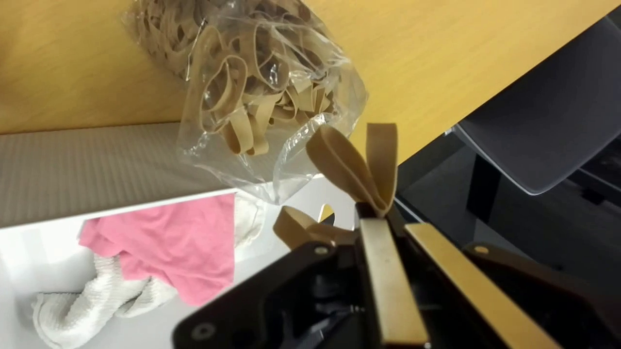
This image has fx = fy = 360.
Next: pixel [9, 163] or the white cloth seen at [73, 319], which is closer to the camera?
=> Pixel [9, 163]
Next: the pink cloth seen at [174, 247] or pixel [31, 195], which is closer to the camera?
=> Pixel [31, 195]
Next: pixel [261, 280] or pixel [372, 68], which is closer to the camera?
=> Pixel [261, 280]
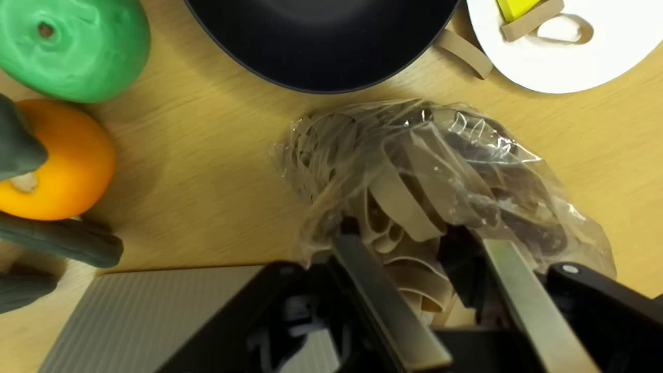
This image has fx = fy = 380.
Next: the orange fruit seen at [73, 160] or pixel [15, 339], which is closer to the camera?
=> The orange fruit seen at [73, 160]
Next: pixel [175, 92] or pixel [165, 266], which is closer to the camera?
=> Pixel [175, 92]
Next: pixel [553, 270] or pixel [56, 314], which is closer to the camera?
=> Pixel [553, 270]
